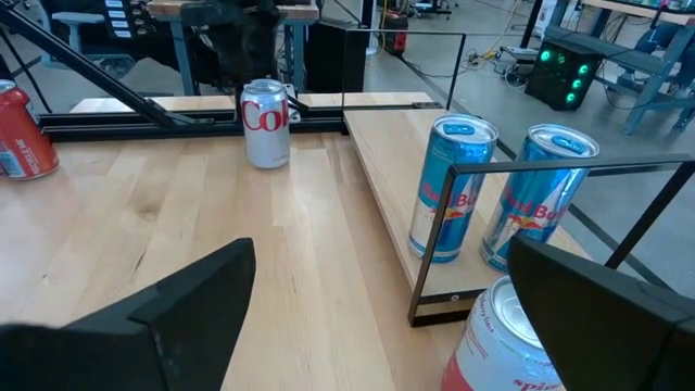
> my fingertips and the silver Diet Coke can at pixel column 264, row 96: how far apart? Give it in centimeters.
41.4 centimetres
